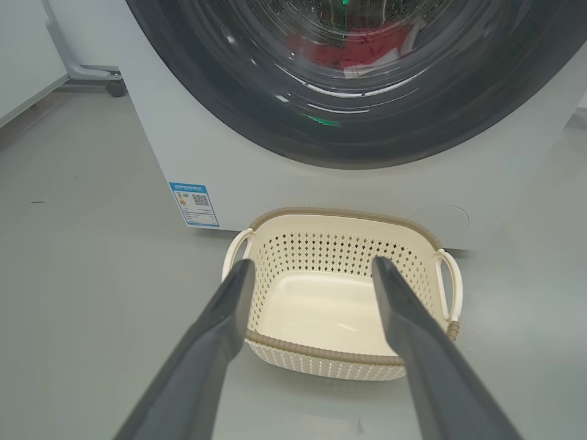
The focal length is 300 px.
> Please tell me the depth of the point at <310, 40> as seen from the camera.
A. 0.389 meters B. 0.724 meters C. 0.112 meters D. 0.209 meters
A. 0.389 meters
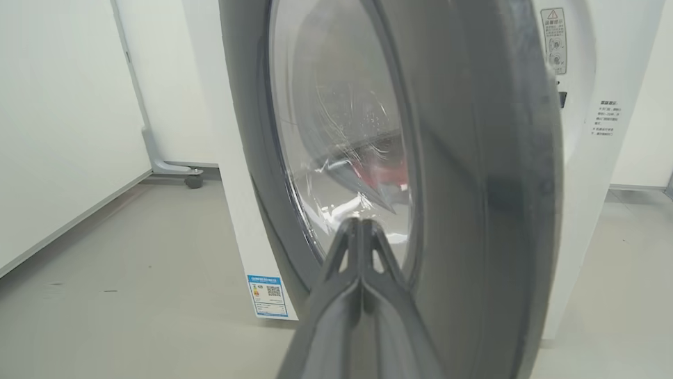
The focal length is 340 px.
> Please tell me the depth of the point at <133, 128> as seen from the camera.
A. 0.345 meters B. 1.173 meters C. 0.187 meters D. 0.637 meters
B. 1.173 meters
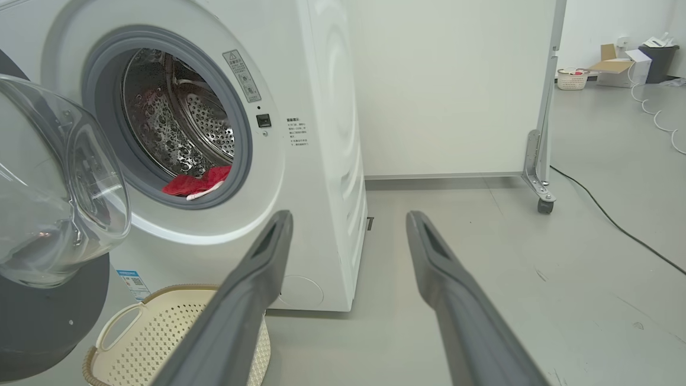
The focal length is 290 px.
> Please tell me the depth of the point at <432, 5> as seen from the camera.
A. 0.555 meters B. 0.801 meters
B. 0.801 meters
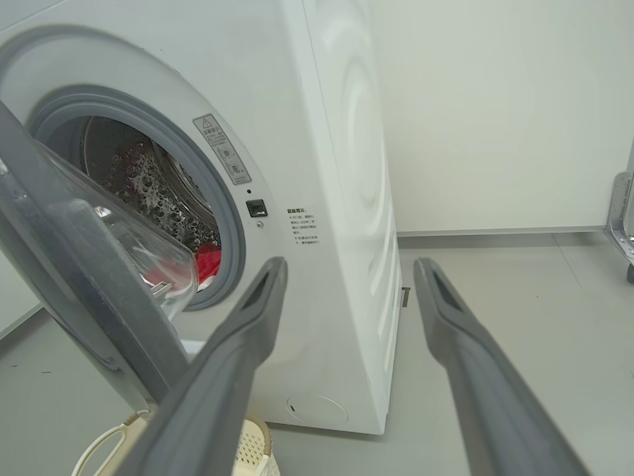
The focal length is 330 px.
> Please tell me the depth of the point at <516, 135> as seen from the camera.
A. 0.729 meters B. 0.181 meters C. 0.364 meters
A. 0.729 meters
